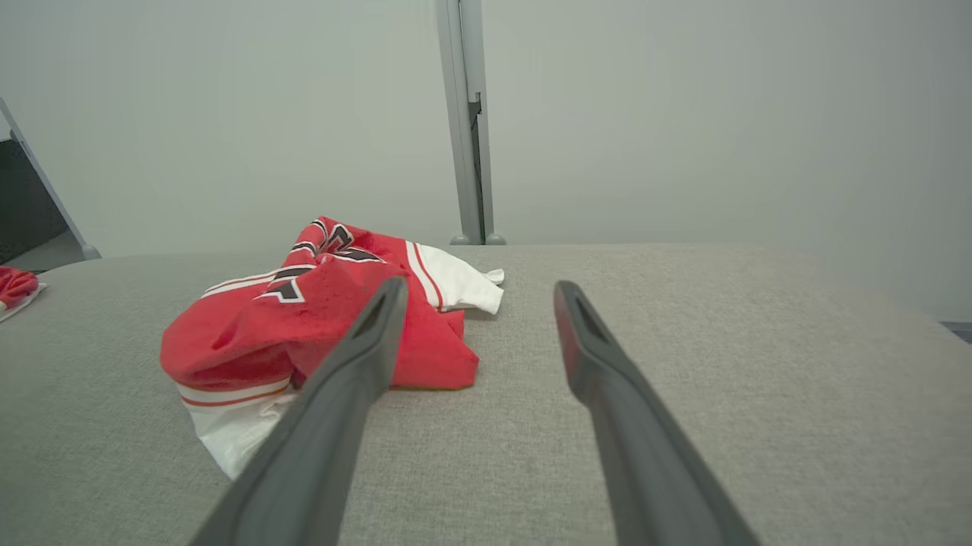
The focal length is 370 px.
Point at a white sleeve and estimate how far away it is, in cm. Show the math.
Position in the image: (460, 289)
Opposite edges: (413, 271), (500, 300)
Apparent span = √((500 − 413)² + (300 − 271)²) = 92 px
Actual span ≈ 7.7 cm
Depth = focal length × actual span ÷ apparent span = 370 × 7.7 ÷ 92 = 31.0 cm
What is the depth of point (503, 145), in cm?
64.1
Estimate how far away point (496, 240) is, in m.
0.730
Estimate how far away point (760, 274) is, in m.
0.336
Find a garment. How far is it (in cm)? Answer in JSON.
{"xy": [251, 338], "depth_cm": 17.5}
